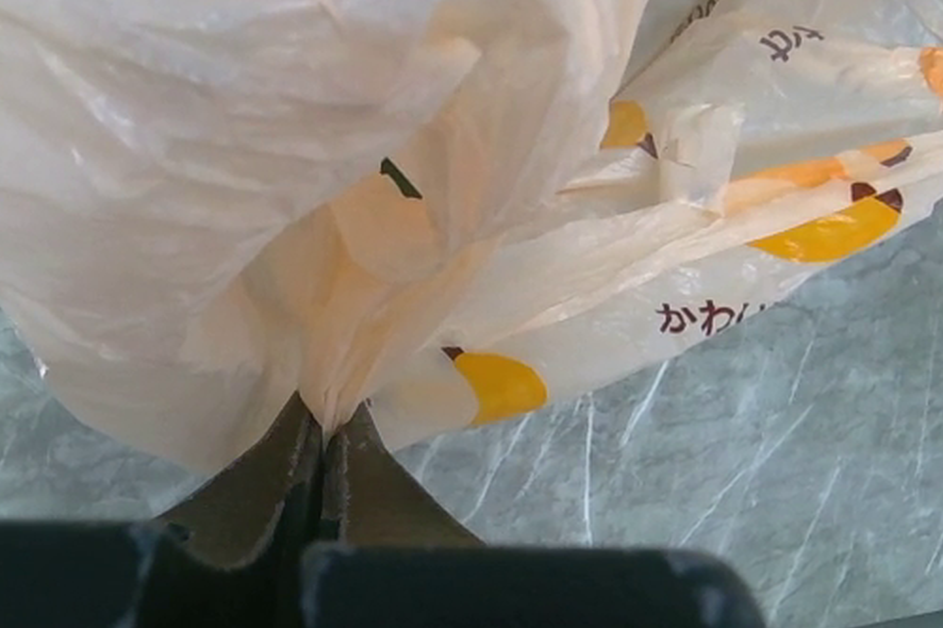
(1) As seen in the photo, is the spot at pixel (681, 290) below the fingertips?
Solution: No.
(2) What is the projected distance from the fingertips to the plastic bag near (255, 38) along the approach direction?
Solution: 3.4 cm.
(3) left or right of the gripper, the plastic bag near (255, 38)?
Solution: Left.
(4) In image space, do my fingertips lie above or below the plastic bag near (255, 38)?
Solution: Below.
